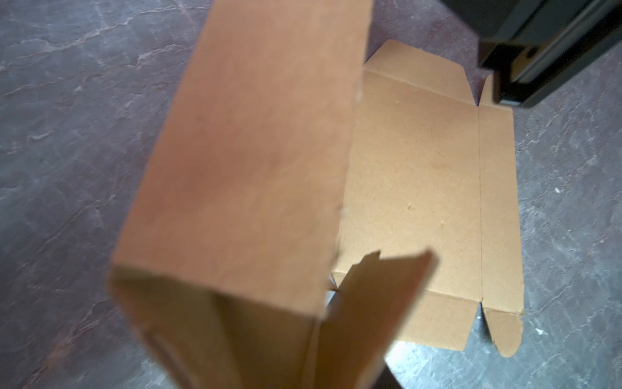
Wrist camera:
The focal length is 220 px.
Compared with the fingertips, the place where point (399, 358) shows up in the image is lower.
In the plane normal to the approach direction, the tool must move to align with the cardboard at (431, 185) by 11.8 cm to the right and 0.1 cm up.
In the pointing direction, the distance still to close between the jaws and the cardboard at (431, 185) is 12.5 cm.
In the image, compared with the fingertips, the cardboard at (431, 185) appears higher.
